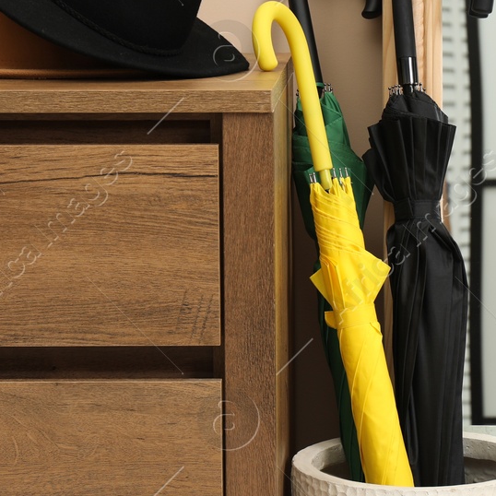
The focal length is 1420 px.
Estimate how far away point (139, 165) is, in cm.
134.7
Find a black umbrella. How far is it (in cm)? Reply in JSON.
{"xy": [424, 237], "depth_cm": 153.8}
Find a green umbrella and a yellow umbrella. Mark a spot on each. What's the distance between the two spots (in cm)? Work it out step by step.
Green umbrella: pixel (336, 156), depth ≈ 158.6 cm
Yellow umbrella: pixel (343, 266), depth ≈ 146.3 cm
Gap in the image plane ≈ 12.2 cm
Depth gap = 158.6 - 146.3 = 12.3 cm
Total distance = sqrt(gap in the image plane^2 + depth gap^2) = sqrt(12.2^2 + 12.3^2) = 17.3 cm
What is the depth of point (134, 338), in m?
1.361
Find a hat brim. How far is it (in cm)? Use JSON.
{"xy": [68, 29], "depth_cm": 141.1}
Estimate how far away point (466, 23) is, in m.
1.693
